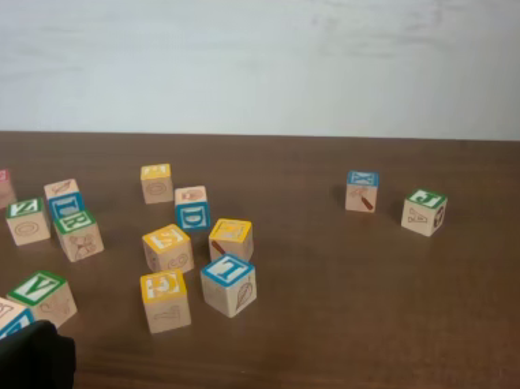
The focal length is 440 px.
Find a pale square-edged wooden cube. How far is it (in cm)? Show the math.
Pixel: (164, 290)
Opposite edges: (160, 272), (171, 329)
Apparent size = √((171 − 160)² + (329 − 272)²) = 58 px
Physical size ≈ 4.2 cm
Depth = focal length × physical size ÷ apparent size = 440 × 4.2 ÷ 58 = 31.9 cm
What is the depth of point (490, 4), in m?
0.523
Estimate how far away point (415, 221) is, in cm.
42.1
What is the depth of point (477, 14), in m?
0.530
